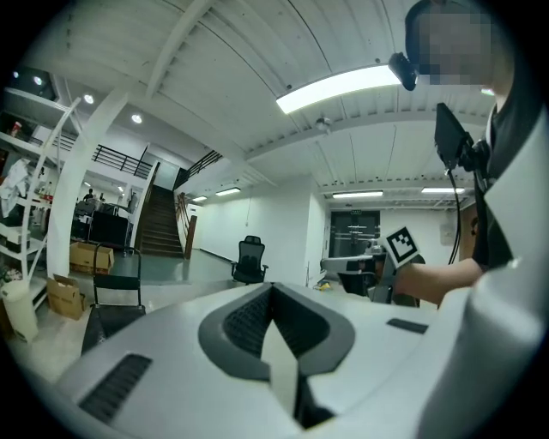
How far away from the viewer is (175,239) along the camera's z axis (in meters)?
3.54

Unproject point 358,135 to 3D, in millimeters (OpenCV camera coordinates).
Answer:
(1349, -1352, 1645)

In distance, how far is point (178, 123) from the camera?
1482mm

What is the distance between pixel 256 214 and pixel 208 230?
276.3 cm

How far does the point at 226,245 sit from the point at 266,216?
1895 millimetres

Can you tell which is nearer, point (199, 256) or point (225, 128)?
point (225, 128)

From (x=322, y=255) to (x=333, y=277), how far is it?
0.86 m

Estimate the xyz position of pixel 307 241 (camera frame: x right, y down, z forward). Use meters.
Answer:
(0.754, 0.495, 2.826)

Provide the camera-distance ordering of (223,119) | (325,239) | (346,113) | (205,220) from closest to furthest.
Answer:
(346,113)
(223,119)
(325,239)
(205,220)

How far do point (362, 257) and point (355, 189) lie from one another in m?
3.60

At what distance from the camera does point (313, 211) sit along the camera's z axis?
124.19 inches

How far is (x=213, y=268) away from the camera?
2.96 m

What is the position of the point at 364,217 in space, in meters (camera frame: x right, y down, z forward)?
(3.457, -0.075, 4.386)

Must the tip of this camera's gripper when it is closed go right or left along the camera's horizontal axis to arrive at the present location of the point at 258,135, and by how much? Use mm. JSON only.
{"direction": "left", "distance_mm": 276}

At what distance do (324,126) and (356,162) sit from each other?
1511 millimetres

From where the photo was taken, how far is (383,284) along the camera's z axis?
0.18 metres

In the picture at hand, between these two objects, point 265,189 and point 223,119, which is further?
point 265,189

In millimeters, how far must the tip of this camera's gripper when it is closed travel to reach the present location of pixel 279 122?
2236

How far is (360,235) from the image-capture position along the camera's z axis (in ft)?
14.21

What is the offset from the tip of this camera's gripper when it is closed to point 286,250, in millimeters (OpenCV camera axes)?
(281, 690, 2885)

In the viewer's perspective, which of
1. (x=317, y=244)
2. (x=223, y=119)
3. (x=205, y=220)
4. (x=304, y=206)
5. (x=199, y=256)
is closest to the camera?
(x=223, y=119)

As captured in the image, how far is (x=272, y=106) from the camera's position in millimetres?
1462

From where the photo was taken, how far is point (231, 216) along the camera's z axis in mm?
4512

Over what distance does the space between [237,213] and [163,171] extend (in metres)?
6.34

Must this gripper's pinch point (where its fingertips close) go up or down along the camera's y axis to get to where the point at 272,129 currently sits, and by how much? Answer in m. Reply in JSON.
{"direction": "up", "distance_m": 1.533}

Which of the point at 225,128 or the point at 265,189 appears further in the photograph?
the point at 265,189

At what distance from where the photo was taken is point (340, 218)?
16.072 ft
